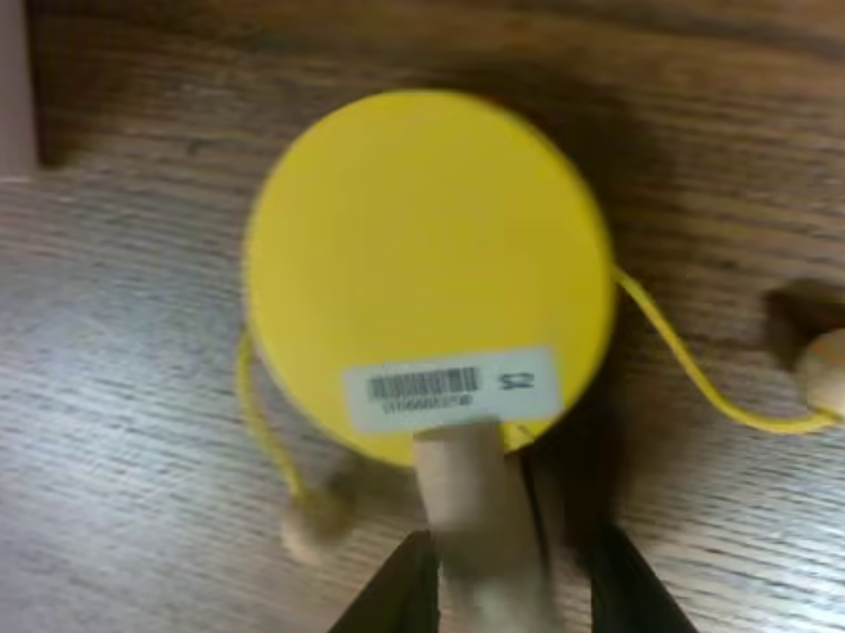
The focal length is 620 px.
1. So how long's the white barcode sticker near (410, 397)?
A. 8.9cm
B. 2.9cm
C. 5.0cm
B
2. please estimate depth for the white barcode sticker near (410, 397)
A. 18.0cm
B. 8.2cm
B
3. The white barcode sticker near (410, 397) from the wooden handle near (472, 484), distance?
1.4cm
